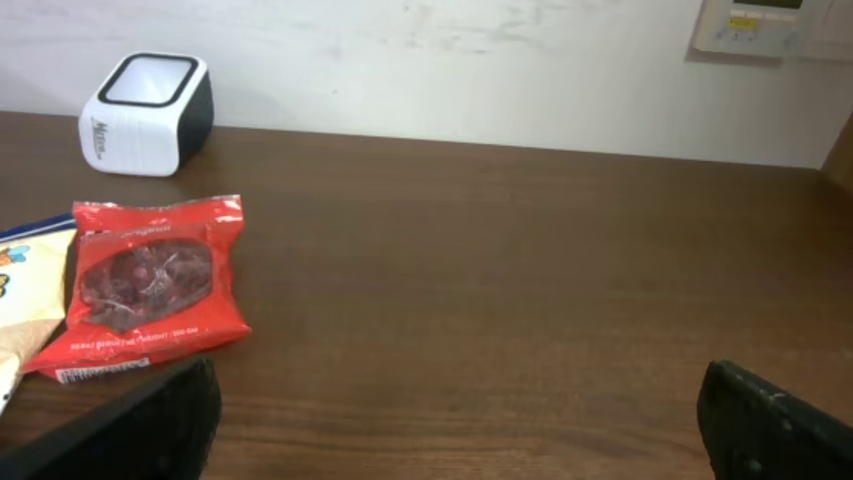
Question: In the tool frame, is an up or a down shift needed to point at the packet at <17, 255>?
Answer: Down

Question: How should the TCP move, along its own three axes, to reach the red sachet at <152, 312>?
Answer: 181 millimeters to the left, 109 millimeters down, 166 millimeters forward

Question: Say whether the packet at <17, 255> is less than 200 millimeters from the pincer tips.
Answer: No

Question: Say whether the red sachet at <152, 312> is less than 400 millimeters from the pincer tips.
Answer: Yes

